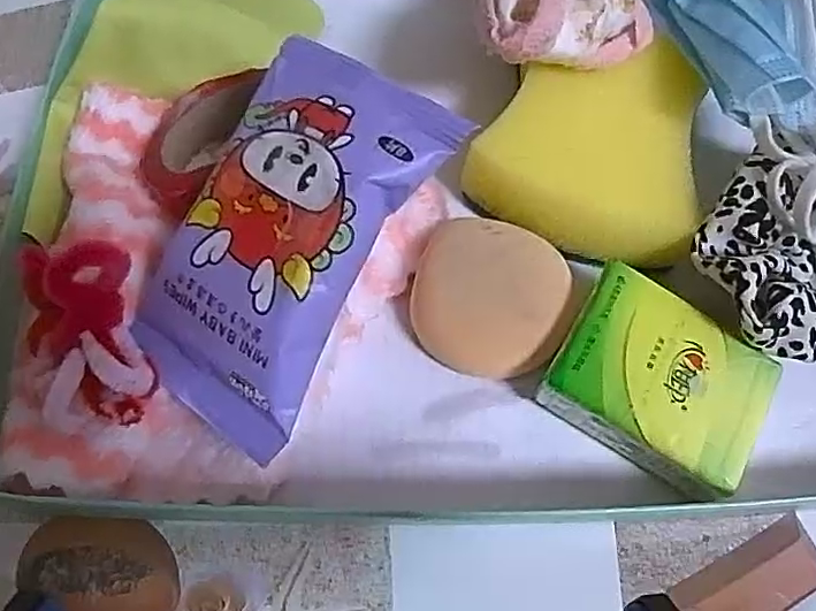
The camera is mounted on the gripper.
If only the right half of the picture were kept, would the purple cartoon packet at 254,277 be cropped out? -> yes
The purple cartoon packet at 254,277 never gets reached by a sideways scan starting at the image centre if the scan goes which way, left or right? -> right
